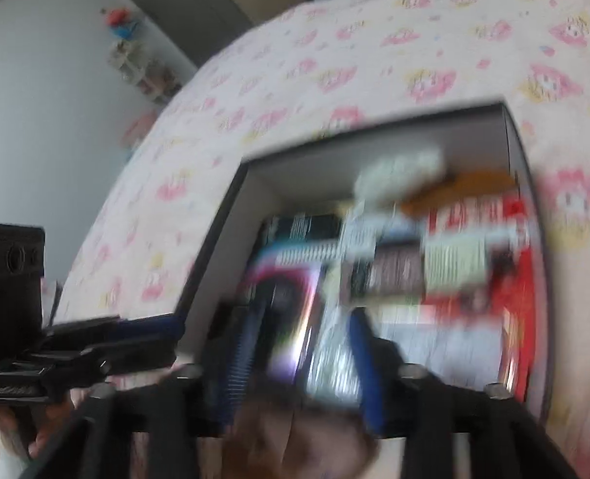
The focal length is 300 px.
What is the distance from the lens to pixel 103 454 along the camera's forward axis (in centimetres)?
4.6

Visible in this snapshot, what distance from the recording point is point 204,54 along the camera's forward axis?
2.378 meters

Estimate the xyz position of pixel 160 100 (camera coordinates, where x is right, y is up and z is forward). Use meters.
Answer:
(-1.169, 1.199, 2.216)

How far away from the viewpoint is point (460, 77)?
347 mm

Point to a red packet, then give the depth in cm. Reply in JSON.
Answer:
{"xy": [527, 295], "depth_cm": 16.3}

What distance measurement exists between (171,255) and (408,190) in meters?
0.424

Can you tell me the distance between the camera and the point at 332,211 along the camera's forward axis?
320 mm

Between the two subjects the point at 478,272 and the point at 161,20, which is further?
the point at 161,20

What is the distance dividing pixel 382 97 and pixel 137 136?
2.129m

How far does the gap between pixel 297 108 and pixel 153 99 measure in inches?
90.41

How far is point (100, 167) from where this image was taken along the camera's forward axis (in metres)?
1.926

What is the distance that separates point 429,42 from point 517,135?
403 millimetres

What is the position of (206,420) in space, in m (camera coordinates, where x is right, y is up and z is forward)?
(-0.024, -0.049, 0.068)

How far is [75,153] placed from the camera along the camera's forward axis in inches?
69.05

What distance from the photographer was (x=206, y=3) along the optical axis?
6.232 ft

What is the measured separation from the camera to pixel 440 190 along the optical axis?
261mm

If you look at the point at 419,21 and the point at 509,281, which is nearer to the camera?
the point at 509,281
